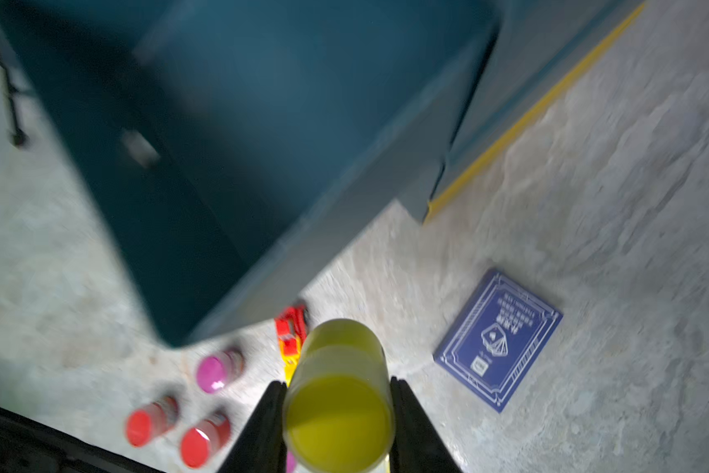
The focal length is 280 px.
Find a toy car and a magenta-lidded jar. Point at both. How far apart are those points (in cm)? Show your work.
Toy car: at (292, 321), depth ≈ 25.8 cm
Magenta-lidded jar: at (220, 368), depth ≈ 25.5 cm
Gap across the image ≈ 7.7 cm
Depth gap = 25.8 - 25.5 = 0.3 cm
Total distance = √(gap across the image² + depth gap²) = √(7.7² + 0.3²) = 7.7 cm
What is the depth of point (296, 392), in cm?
6.9
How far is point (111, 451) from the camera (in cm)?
30.3
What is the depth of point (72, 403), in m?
0.32
